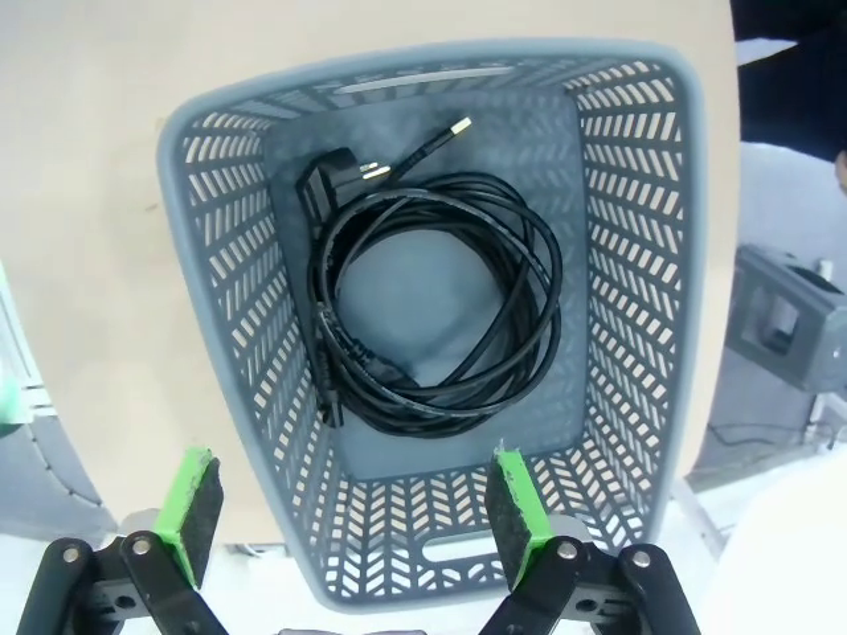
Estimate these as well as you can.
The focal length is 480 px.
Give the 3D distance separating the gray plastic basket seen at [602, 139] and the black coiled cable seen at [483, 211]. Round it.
Around 8 cm

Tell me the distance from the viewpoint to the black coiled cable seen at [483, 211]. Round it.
Around 28 cm

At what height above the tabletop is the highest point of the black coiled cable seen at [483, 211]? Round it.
Around 5 cm

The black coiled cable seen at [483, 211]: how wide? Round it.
Around 17 cm

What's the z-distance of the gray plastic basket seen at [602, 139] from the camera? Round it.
Around 25 cm

